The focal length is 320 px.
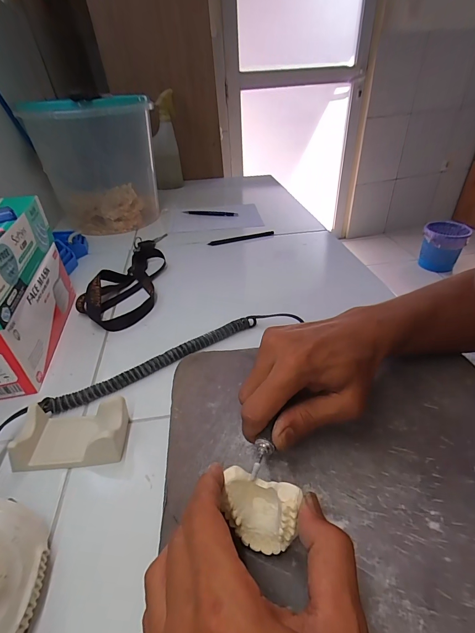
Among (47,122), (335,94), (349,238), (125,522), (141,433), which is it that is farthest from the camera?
(349,238)

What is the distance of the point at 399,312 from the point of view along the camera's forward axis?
30.0 centimetres

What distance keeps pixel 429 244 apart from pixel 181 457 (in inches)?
81.64

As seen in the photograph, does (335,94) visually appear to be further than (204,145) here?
Yes

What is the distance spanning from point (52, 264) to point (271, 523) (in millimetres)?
397

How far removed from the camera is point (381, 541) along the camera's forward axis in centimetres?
21.6

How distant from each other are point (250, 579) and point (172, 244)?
0.56 meters

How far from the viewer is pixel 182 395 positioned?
321 mm

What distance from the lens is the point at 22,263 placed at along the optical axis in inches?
13.30

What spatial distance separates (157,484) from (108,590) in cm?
6.7

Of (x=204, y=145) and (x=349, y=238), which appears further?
(x=349, y=238)

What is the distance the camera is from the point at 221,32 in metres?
1.76

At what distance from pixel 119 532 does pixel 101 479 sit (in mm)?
46

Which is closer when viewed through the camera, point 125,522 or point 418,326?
point 125,522

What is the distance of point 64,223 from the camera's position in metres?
0.76

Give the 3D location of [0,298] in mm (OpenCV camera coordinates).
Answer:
(-213, -16, 286)

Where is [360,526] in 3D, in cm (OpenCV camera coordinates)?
(8.6, 14.8, 22.3)

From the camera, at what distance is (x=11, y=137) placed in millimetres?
615

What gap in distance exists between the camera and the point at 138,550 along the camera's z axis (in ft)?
0.72

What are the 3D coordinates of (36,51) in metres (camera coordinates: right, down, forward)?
(-0.499, -0.658, 0.787)

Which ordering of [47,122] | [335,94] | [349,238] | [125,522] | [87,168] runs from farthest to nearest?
1. [349,238]
2. [335,94]
3. [87,168]
4. [47,122]
5. [125,522]

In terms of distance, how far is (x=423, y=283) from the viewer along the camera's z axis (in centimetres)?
203.7

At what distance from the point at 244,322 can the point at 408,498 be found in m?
0.24
